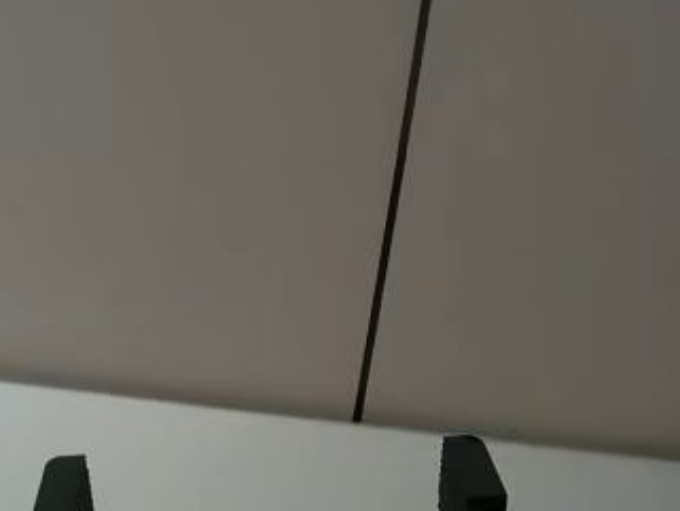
Which sits in front relative to the camera, the spot at x=526, y=111 or the spot at x=282, y=363?
[A] the spot at x=282, y=363
[B] the spot at x=526, y=111
[B]

At what distance from the camera does the spot at x=323, y=399 appear?
[A] 42.2 cm
[B] 22.0 cm
[A]

Checking: how far is the spot at x=301, y=194 from my camera right now?
[A] 36.9 cm
[B] 69.9 cm
[C] 132.4 cm
[A]

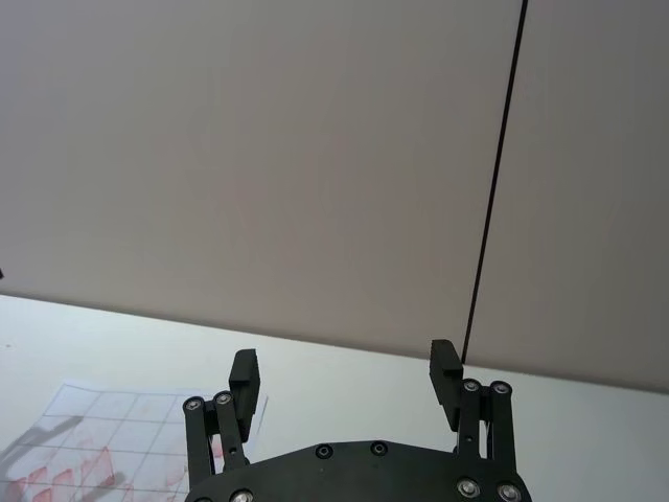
Which sits in front relative to the camera, the spot at x=233, y=43 or the spot at x=482, y=368?
[A] the spot at x=482, y=368
[B] the spot at x=233, y=43
[B]

At what distance from the camera does the spot at x=557, y=90 appear?
[A] 31.2 cm
[B] 19.0 cm
[A]

Checking: how far is the spot at x=121, y=21 from my camera right now?
[A] 10.2 cm
[B] 5.3 cm
[C] 19.6 cm
[D] 37.7 cm
[D]

